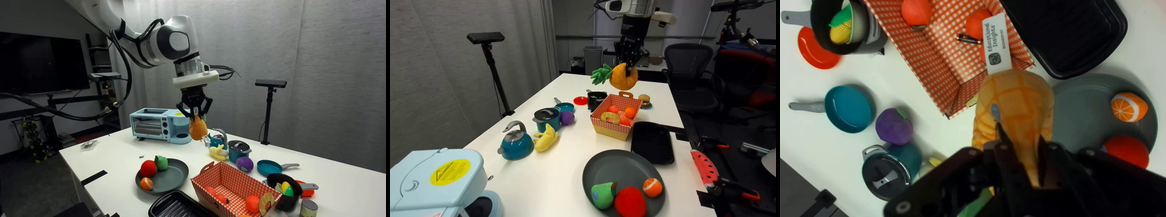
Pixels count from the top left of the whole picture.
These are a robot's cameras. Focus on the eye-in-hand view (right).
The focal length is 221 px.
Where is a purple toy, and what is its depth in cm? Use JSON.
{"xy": [894, 126], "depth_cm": 46.5}
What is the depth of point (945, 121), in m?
0.511
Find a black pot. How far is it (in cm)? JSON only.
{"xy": [822, 30], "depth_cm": 40.6}
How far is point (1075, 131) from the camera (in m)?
0.471
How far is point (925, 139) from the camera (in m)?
0.532
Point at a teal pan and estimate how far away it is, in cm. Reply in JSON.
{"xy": [849, 110], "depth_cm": 52.4}
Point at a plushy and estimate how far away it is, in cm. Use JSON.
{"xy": [1015, 93], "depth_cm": 16.4}
